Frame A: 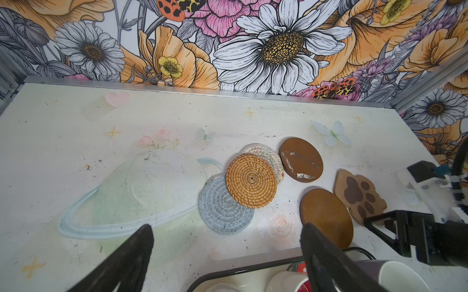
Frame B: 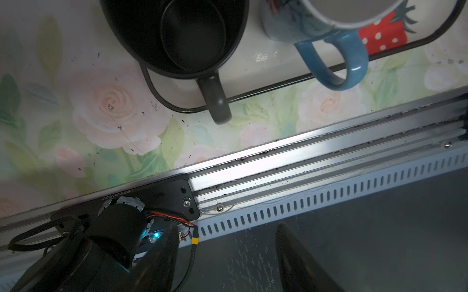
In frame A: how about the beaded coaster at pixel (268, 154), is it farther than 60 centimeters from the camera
No
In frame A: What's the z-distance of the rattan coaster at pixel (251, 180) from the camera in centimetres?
33.9
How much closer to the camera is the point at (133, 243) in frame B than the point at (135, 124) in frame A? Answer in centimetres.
23.1
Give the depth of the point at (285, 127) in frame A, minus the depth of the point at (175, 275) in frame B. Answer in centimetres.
17.2
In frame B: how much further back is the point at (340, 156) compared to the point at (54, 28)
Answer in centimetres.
7.3
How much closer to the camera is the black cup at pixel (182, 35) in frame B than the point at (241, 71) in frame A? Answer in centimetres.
28.6
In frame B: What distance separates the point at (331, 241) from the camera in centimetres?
29.0
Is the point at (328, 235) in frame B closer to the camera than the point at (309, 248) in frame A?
No
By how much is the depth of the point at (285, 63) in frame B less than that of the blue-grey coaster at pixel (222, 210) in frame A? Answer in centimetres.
11.1
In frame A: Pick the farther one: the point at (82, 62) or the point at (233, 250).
point at (82, 62)
